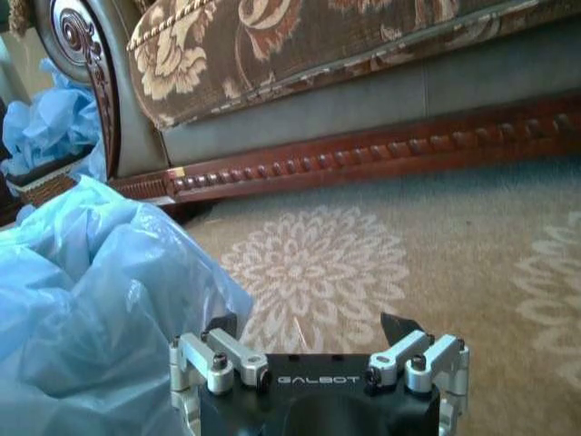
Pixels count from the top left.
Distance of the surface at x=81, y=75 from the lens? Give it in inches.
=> ~32.0in
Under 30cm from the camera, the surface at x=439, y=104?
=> no
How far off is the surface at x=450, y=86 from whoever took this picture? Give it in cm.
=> ~55.0cm
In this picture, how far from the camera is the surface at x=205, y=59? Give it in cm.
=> ~60.0cm
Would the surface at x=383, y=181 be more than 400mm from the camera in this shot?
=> yes
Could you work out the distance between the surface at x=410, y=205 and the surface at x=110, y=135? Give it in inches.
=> ~33.0in
